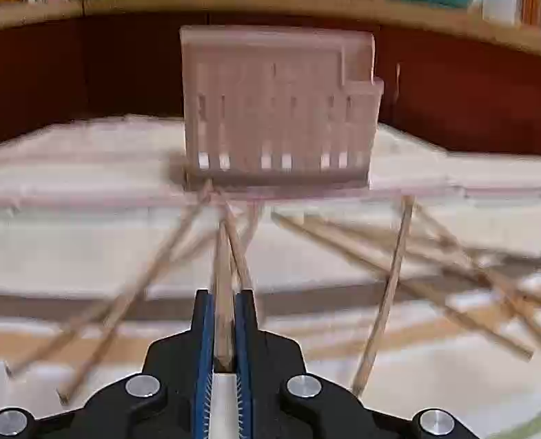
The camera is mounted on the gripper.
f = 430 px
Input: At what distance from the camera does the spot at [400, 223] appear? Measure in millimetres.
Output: Roughly 370mm.
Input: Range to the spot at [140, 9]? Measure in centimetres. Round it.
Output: Roughly 85cm.
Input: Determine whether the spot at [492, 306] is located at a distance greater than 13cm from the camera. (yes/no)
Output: Yes.
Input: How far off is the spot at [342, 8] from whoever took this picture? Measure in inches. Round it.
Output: Roughly 28in.
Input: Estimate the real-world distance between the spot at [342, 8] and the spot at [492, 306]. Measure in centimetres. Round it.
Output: Roughly 63cm.
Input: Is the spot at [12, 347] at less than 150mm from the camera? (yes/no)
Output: No.
